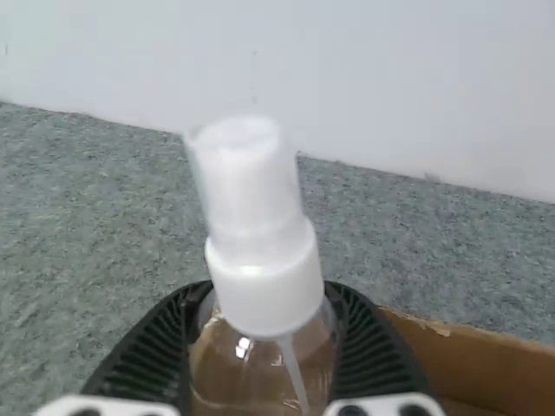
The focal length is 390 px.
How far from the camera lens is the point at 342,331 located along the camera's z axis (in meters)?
0.102

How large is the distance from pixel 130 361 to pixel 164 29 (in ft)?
0.860

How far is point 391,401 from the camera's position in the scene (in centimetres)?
7.8

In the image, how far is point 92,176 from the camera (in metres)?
0.319

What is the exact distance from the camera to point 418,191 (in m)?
0.302

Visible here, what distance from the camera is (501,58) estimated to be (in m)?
0.241

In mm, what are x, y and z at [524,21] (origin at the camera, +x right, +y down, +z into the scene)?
(140, -109, 227)

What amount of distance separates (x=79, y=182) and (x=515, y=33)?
1.061 feet

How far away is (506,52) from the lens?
0.239 metres

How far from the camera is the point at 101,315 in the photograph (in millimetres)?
231

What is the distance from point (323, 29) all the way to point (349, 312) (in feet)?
0.688

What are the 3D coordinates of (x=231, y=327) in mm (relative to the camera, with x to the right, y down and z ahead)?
(-14, 32, 105)

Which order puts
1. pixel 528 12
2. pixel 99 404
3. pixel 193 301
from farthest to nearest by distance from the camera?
pixel 528 12
pixel 193 301
pixel 99 404

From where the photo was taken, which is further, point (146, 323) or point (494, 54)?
point (494, 54)

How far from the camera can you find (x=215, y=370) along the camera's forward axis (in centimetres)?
10.6

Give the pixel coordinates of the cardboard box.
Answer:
[495, 364]

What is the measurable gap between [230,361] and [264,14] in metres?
0.231

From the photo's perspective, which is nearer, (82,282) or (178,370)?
(178,370)
